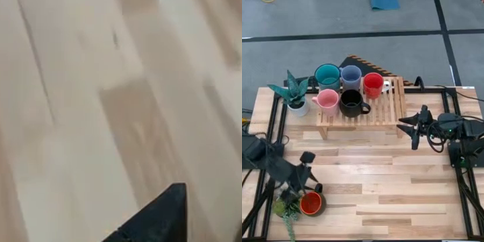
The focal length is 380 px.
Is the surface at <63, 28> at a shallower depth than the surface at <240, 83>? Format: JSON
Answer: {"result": false}
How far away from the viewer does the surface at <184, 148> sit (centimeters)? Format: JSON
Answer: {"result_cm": 32.8}
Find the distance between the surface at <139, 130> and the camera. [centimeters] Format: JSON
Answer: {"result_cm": 34.3}
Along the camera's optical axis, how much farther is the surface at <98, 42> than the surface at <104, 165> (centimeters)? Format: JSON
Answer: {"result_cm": 6.2}
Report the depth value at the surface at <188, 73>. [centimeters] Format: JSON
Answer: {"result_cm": 36.1}
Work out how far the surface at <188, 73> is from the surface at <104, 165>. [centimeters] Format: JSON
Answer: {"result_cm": 11.9}
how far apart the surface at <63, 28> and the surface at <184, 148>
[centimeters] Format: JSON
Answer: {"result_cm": 18.4}
